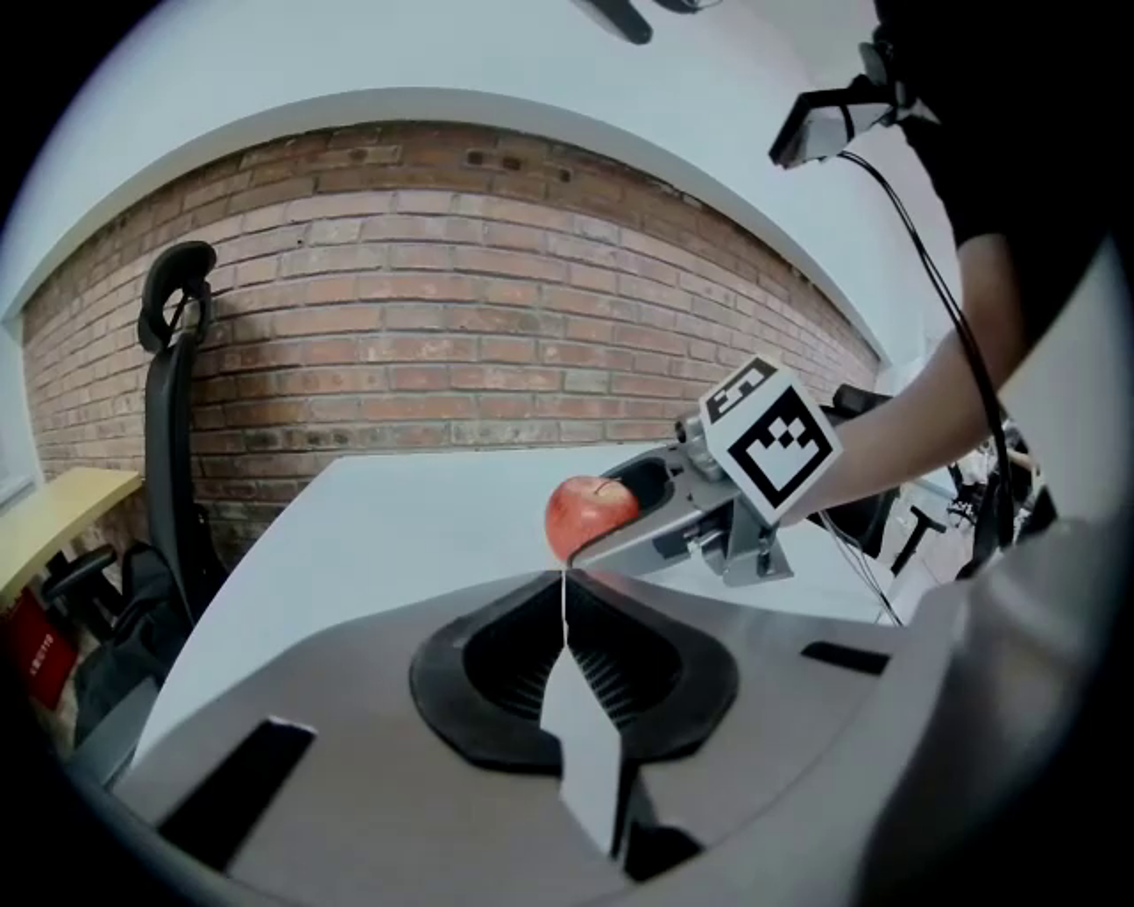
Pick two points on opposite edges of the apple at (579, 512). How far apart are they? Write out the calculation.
True span ≈ 6.9 cm
Edge pixels: (546, 534), (622, 485)
Span in pixels = √((622 − 546)² + (534 − 485)²) = 90 px
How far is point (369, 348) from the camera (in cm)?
43.2
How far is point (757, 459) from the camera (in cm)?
12.7
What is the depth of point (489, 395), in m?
0.548
